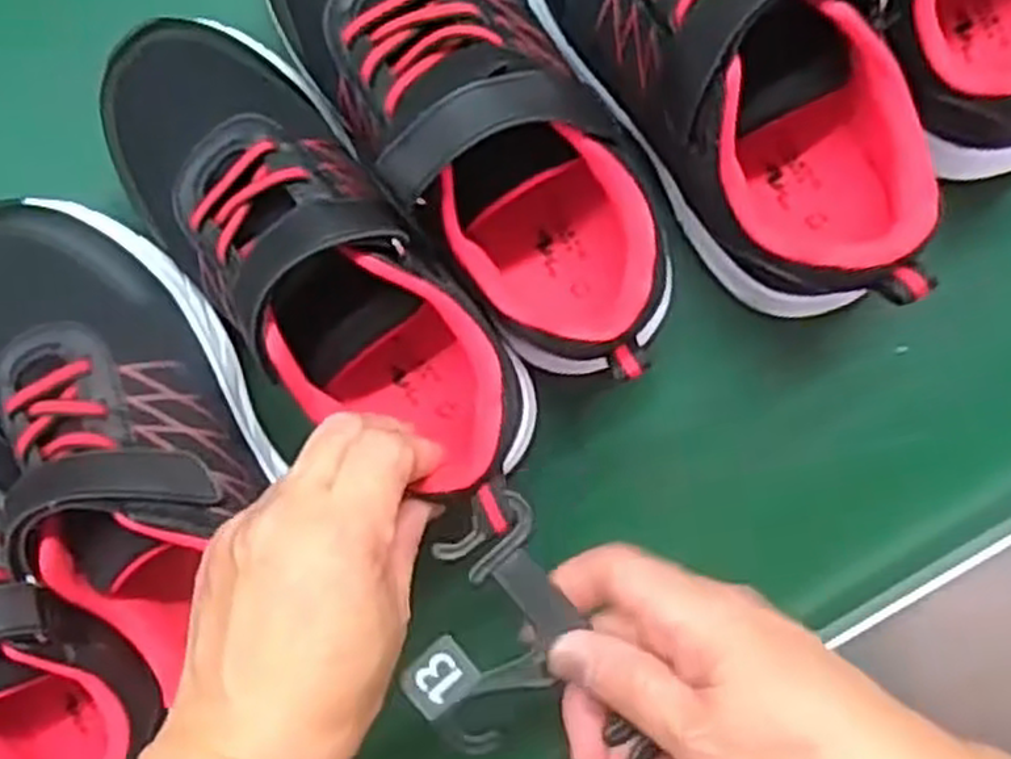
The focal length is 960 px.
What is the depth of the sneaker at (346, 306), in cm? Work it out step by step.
Edges: (132, 33), (508, 529)
Real size across the line of sight ~ 22.3 cm
Size in the image = sqrt((508 - 132)**2 + (529 - 33)**2) = 622 px
Depth = focal length * real size / size in the image = 960 * 22.3 / 622 = 34.4 cm
